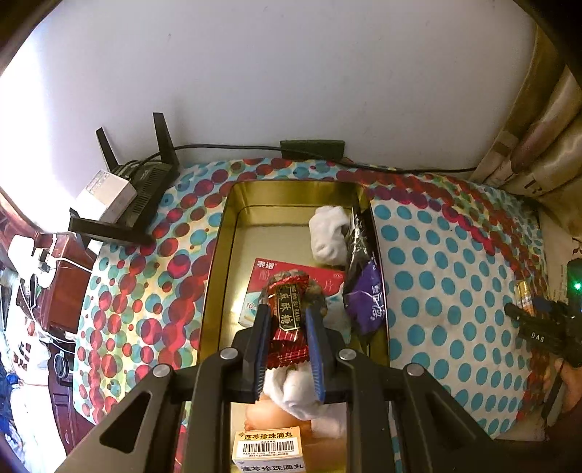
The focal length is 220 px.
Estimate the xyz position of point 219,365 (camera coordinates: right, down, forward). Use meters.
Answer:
(-0.024, 0.040, 0.069)

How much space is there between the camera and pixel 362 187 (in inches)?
9.10

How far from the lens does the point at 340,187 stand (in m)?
0.241

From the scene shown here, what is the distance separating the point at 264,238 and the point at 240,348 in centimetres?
18.7

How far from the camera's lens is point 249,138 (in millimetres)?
315

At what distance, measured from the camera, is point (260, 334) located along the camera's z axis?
9.1 centimetres

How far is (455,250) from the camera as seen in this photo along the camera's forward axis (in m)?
0.246

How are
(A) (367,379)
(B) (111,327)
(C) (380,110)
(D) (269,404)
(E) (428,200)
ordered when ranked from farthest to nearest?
(E) (428,200) → (C) (380,110) → (B) (111,327) → (D) (269,404) → (A) (367,379)

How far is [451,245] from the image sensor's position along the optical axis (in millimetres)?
251

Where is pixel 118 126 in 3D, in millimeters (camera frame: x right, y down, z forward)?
(-293, -217, 259)

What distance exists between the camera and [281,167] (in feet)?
1.055

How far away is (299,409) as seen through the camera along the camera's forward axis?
0.380 feet

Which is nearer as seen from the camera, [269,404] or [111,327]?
[269,404]

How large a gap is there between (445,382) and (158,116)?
0.486 m

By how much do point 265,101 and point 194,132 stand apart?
0.128m

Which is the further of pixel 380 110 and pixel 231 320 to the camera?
pixel 380 110

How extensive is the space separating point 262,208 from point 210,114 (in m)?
0.170
